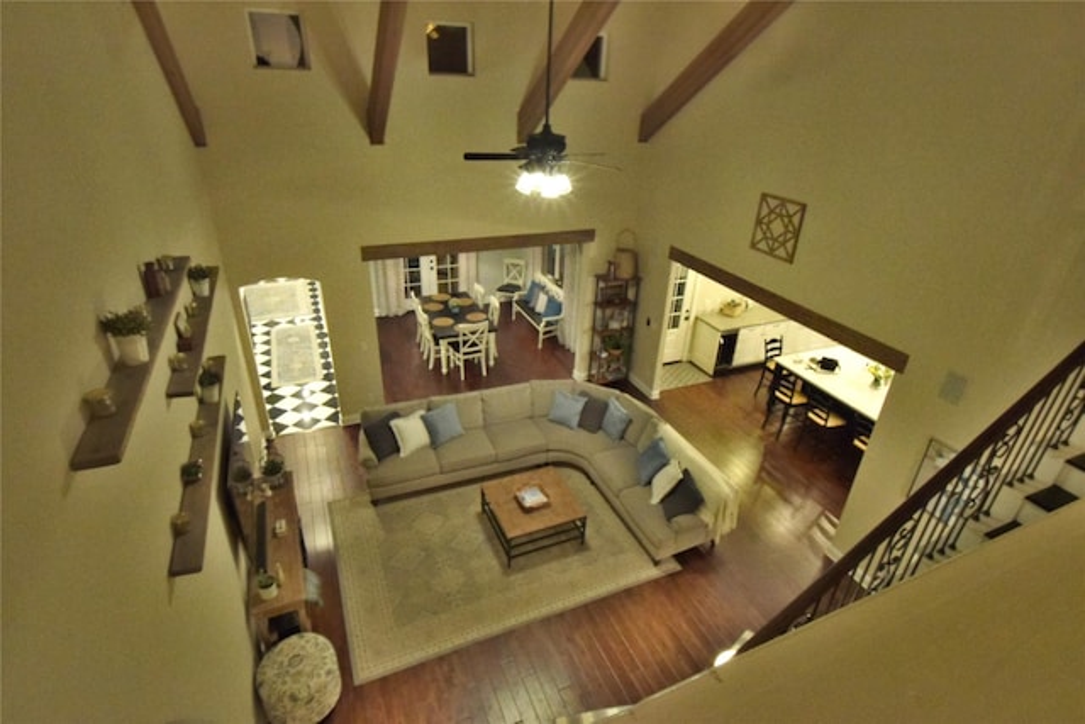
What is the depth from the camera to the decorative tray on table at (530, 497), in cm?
569.5
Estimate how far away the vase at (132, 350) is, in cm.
237.5
